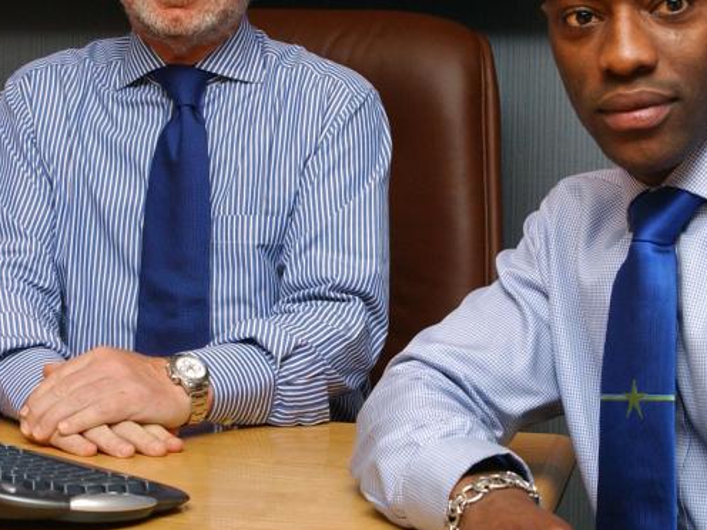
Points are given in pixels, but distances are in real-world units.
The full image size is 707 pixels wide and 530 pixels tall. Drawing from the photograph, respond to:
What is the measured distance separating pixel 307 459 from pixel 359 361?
0.37 metres

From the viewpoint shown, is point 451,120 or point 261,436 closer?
point 261,436

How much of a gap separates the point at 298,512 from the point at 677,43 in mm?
469

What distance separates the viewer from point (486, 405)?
1190 mm

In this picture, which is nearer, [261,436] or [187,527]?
[187,527]

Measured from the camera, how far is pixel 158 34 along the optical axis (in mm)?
1728

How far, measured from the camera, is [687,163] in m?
1.08

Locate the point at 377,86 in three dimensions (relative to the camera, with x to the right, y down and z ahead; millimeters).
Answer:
(33, -247, 1856)

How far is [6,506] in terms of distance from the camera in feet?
3.09

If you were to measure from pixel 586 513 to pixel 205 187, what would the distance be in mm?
928

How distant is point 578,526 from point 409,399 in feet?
3.80

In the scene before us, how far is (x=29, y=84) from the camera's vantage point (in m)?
1.74

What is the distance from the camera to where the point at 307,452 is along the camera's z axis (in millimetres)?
1260

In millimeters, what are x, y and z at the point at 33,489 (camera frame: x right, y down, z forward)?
(-223, 157, 955)

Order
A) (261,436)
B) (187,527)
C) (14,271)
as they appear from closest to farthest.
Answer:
(187,527) → (261,436) → (14,271)

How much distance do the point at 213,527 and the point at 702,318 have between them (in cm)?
41

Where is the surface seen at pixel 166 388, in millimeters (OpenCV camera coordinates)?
(-177, 117, 1291)

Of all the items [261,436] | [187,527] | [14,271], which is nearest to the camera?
[187,527]

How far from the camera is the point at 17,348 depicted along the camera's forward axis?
1481mm

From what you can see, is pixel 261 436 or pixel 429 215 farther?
pixel 429 215

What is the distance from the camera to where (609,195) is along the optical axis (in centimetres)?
120

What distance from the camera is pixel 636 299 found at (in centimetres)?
105

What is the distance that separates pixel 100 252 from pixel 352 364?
348 millimetres
